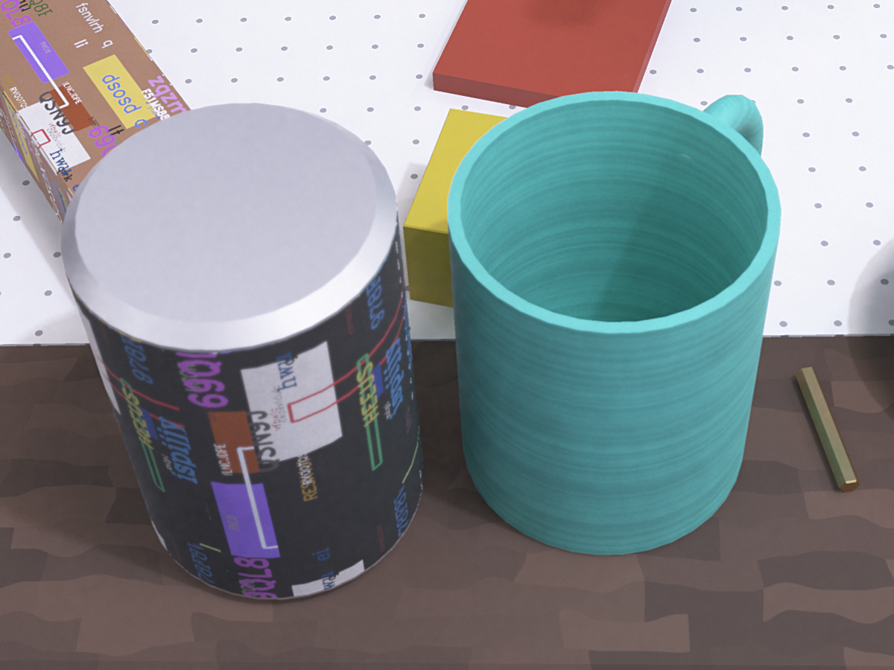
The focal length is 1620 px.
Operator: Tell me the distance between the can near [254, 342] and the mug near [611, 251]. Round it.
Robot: Roughly 0.14 m in a straight line.
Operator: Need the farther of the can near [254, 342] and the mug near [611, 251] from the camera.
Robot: It would be the mug.
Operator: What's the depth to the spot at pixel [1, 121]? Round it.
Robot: I'd estimate 0.52 m.
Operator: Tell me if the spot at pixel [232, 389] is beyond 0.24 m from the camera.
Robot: yes
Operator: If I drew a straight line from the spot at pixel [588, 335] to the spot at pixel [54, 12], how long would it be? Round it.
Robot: 0.25 m or so.
